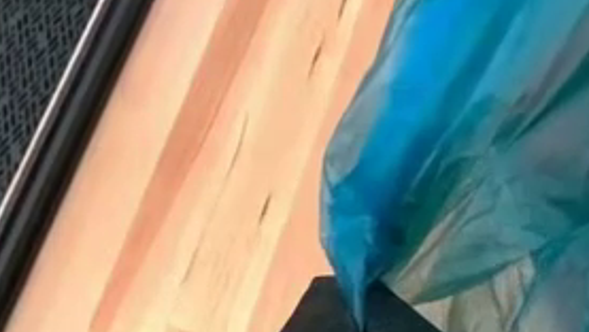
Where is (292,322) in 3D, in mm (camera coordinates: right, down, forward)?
(0, 20, 86)

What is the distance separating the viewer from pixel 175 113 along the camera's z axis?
41.2 cm

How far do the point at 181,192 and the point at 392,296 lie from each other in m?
0.30

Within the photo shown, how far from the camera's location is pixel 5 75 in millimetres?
768

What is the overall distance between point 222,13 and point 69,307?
0.651 feet

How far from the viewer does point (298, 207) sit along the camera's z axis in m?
0.36

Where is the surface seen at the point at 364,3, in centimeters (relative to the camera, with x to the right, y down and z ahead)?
(4.1, -9.4, 40.3)

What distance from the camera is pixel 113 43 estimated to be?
1.430 ft

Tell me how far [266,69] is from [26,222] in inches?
6.50

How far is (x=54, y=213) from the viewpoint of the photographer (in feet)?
1.34

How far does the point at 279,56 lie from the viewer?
0.41m

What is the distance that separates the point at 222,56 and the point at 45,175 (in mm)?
126

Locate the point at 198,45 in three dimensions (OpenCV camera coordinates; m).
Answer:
(-0.059, -0.074, 0.429)

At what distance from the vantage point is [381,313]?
89 millimetres

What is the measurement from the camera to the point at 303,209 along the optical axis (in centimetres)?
36.0

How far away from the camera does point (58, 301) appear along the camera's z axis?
0.38 m
